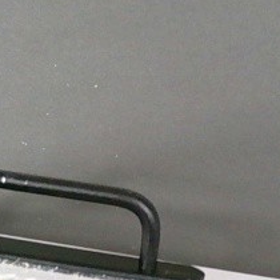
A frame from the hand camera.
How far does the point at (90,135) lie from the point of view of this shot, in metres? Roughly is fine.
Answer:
Around 0.36 metres.
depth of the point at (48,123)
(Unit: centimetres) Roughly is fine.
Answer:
Maybe 37 centimetres.
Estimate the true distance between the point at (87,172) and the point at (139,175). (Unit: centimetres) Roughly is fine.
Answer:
Best guess: 4 centimetres.
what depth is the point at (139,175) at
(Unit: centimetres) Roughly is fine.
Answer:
Close to 36 centimetres.
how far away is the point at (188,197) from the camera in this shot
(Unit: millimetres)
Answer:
357 millimetres from the camera.
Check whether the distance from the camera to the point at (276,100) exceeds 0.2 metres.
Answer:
Yes
